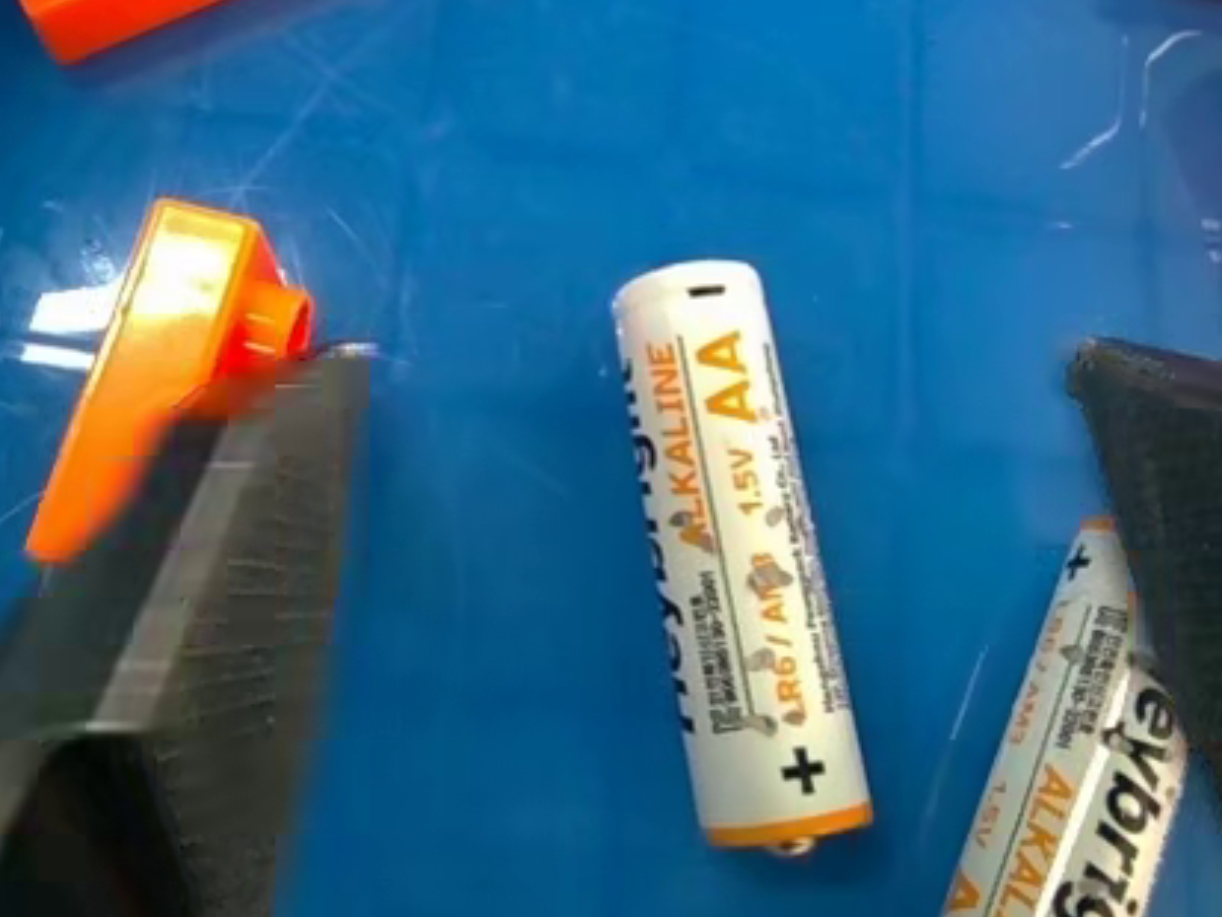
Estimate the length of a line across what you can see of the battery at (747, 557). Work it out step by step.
Physical size ≈ 1.4 cm
Endpoints: (657, 575), (814, 544)
Size in pixels = √((814 − 657)² + (575 − 544)²) = 160 px
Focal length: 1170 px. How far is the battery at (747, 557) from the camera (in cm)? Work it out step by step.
Distance = focal length × physical size ÷ size in pixels = 1170 × 1.4 ÷ 160 = 10.2 cm
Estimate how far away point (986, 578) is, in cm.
11.5
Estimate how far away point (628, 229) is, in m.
0.126
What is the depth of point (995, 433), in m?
0.120
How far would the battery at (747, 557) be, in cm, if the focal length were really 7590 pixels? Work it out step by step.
Distance = focal length × physical size ÷ size in pixels = 7590 × 1.4 ÷ 160 = 66.4 cm
